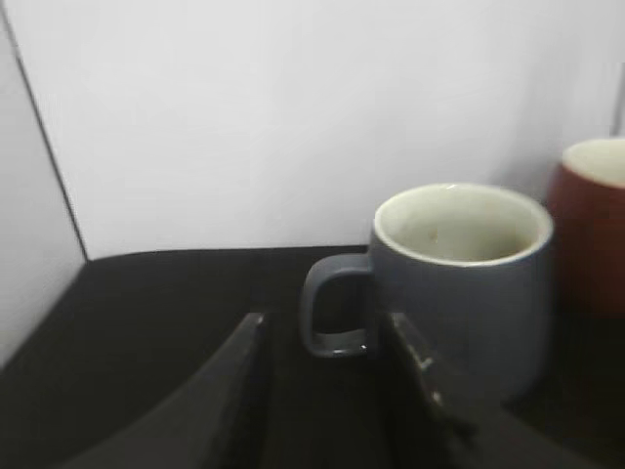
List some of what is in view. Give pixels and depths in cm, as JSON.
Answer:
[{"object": "gray cup", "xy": [460, 283], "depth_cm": 18.9}]

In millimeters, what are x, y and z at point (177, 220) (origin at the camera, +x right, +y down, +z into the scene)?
(-106, 1, 377)

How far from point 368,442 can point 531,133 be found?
232mm

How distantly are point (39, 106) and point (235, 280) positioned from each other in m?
0.183

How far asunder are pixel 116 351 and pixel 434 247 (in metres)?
0.193

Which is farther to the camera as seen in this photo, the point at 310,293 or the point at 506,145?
the point at 506,145

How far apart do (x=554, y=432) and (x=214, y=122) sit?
0.270m

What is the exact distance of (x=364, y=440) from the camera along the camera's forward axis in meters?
0.217

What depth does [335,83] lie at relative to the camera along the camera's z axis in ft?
1.057

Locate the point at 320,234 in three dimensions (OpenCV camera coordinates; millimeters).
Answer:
(6, 12, 376)

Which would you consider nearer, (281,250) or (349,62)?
(349,62)

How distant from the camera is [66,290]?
349 millimetres

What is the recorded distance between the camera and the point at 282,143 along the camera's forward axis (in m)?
0.343

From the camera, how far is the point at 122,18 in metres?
0.311

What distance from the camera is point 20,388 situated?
0.869ft

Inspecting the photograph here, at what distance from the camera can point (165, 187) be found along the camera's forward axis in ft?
1.194

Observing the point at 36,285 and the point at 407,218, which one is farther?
the point at 36,285

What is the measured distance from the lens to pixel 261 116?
13.20 inches
